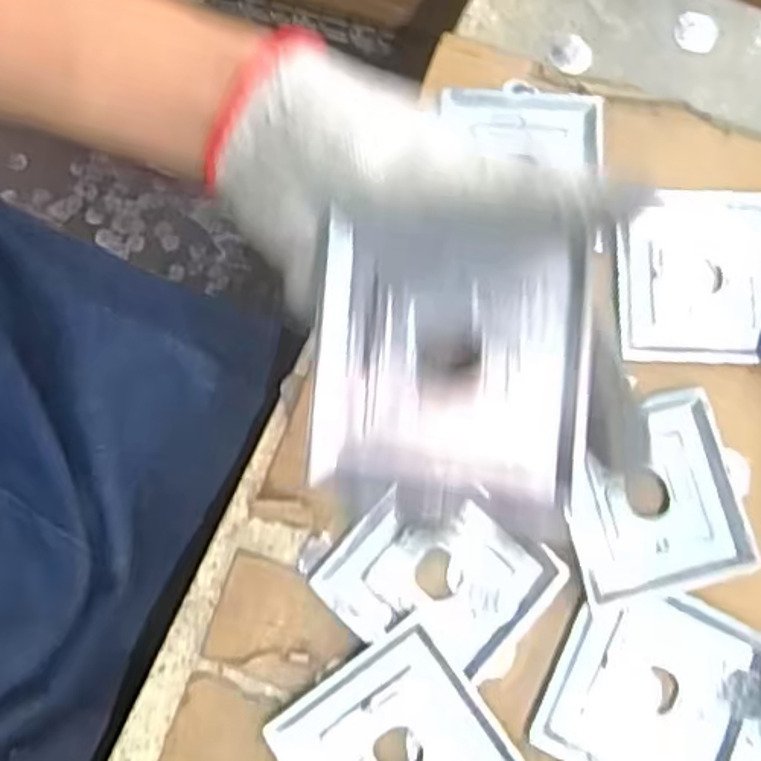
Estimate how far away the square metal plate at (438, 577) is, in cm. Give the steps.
Edge pixels: (329, 548), (512, 659)
Actual span ≈ 10.4 cm
Span in the image = √((512 - 329)² + (659 - 548)²) = 214 px
Focal length ≈ 850 px
Depth = focal length × actual span / span in the image = 850 × 10.4 / 214 = 41.3 cm
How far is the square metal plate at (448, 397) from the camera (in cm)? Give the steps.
Edge pixels: (526, 223), (528, 534)
Actual span ≈ 10.2 cm
Span in the image = √((528 - 526)² + (534 - 223)²) = 311 px
Depth = focal length × actual span / span in the image = 850 × 10.2 / 311 = 27.9 cm
